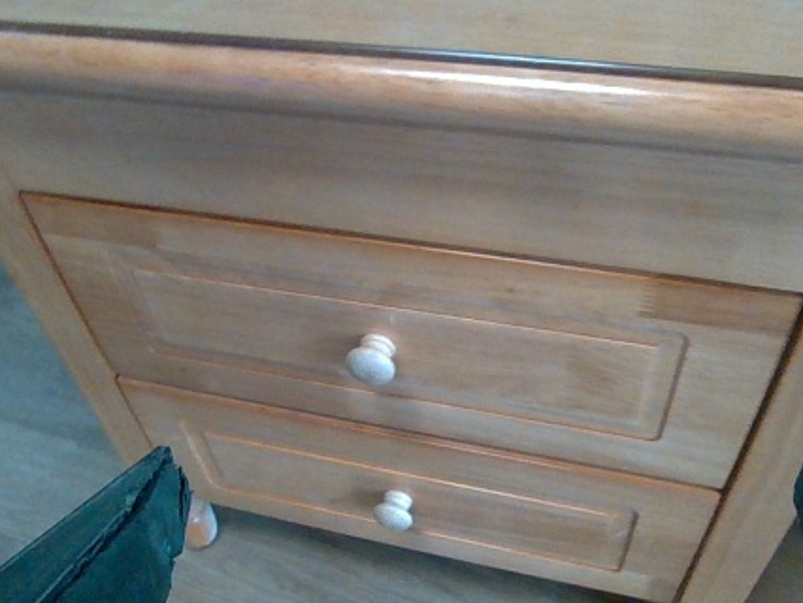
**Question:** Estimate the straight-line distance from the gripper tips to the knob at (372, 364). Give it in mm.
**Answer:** Roughly 269 mm.

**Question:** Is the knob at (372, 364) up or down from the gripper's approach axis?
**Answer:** Down.

